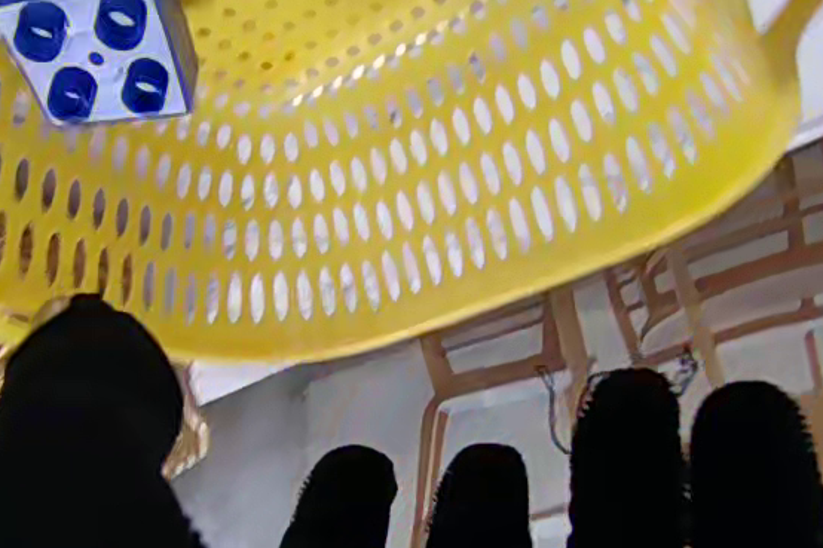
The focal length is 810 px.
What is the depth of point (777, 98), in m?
0.148
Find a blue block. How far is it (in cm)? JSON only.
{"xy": [85, 9], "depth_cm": 15.5}
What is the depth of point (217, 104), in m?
0.217
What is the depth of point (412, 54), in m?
0.211
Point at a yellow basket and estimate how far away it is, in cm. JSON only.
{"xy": [495, 98], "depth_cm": 21.0}
